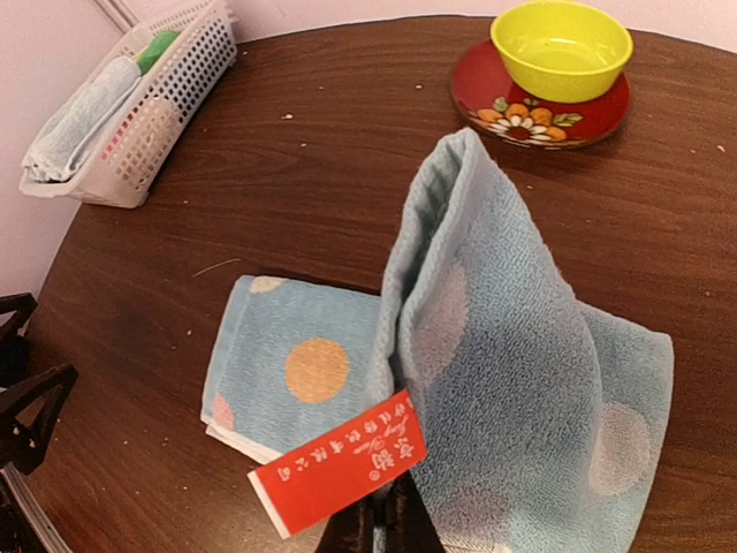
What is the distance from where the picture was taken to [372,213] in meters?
0.296

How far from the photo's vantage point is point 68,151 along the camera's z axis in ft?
1.142

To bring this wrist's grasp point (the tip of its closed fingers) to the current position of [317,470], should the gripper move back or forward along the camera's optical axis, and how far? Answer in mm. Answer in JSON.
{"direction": "back", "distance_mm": 23}

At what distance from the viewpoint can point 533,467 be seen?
13.4 cm

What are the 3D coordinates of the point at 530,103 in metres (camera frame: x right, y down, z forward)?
(0.128, -0.140, 0.284)

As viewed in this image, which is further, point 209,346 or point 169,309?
point 169,309

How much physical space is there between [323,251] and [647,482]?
0.876 ft

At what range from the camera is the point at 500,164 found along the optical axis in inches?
10.99

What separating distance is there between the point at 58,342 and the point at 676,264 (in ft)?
2.059

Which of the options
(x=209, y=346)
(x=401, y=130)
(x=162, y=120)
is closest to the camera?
(x=209, y=346)

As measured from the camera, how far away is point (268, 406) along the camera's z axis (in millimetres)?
248

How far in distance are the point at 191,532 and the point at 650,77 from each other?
1.804 ft

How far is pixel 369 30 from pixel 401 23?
0.040 m

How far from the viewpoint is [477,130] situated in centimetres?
29.8

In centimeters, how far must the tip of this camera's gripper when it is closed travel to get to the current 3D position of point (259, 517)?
19.2

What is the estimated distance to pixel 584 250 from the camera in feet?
0.762

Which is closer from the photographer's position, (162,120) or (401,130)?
(401,130)

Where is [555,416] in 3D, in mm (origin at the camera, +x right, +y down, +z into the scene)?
(71, 56, 135)

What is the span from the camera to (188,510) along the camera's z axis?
0.240 m

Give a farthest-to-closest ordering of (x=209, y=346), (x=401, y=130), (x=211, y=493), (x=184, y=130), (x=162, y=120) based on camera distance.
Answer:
(x=184, y=130)
(x=162, y=120)
(x=401, y=130)
(x=209, y=346)
(x=211, y=493)

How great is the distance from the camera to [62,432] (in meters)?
0.315

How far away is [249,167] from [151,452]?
28.1 cm

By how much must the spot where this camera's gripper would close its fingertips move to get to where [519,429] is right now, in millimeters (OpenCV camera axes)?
(55, 6, 45)

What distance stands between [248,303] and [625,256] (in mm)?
265

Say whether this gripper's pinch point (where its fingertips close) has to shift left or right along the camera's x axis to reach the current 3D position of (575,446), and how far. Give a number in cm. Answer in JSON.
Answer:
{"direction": "right", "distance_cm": 7.9}

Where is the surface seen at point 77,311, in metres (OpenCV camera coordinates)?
(-0.361, 0.046, 0.380)
